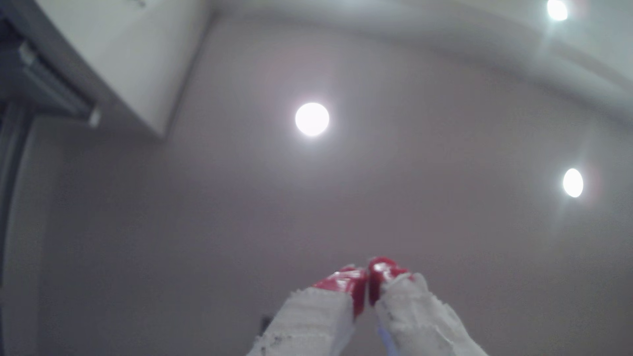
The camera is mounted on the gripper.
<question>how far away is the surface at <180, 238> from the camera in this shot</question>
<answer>about 0.363 metres</answer>
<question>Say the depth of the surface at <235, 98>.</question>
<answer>about 0.388 metres</answer>
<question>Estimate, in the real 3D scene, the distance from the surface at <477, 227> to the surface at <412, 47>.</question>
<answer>about 0.202 metres</answer>
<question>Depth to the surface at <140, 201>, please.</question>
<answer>about 0.367 metres</answer>
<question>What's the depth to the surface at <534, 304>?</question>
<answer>about 0.372 metres</answer>
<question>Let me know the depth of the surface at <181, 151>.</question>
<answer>about 0.377 metres</answer>
